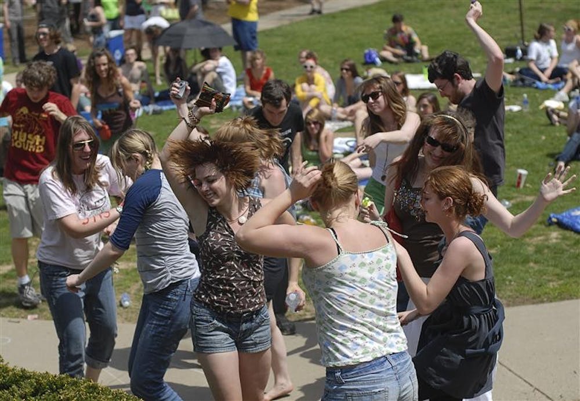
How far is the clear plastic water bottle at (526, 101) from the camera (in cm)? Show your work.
Edge pixels: (525, 93), (525, 110)
Real size ≈ 26.8 cm
Apparent size = 110 - 93 = 17 px
Focal length ≈ 1620 px
Distance = focal length * real size / apparent size = 1620 * 26.8 / 17 = 2553.9 cm
